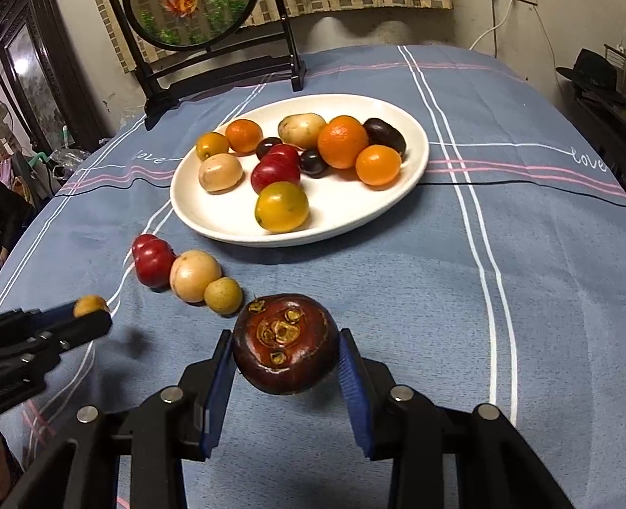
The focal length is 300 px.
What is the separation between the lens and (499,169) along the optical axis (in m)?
0.237

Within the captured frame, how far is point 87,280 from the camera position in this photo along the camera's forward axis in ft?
0.830

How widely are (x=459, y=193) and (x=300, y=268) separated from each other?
150 mm

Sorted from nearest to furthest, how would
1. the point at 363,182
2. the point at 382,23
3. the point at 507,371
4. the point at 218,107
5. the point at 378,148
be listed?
the point at 507,371, the point at 378,148, the point at 363,182, the point at 218,107, the point at 382,23

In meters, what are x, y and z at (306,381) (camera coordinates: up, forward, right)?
(-0.045, 0.101, -0.002)

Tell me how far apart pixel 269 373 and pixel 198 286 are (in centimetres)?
12.3

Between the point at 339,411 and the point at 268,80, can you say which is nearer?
the point at 339,411

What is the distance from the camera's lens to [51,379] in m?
0.177

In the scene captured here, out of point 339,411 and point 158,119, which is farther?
point 158,119

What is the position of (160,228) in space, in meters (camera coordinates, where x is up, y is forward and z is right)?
(0.028, 0.285, -0.160)

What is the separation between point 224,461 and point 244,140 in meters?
0.306

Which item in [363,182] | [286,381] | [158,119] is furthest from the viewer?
[158,119]

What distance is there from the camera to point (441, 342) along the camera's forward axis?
0.517 feet

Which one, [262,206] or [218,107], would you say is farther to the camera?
[218,107]

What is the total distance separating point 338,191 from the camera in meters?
0.259

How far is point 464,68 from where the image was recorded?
413 millimetres

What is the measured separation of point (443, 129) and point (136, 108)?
1.380 meters

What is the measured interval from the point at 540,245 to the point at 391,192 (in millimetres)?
133

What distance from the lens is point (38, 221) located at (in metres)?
0.382

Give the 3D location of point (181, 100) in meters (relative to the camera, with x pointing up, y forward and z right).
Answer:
(0.371, 0.595, -0.305)

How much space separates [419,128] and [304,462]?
0.283 metres

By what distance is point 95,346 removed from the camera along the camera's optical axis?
0.197 m

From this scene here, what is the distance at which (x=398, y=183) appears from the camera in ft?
0.794
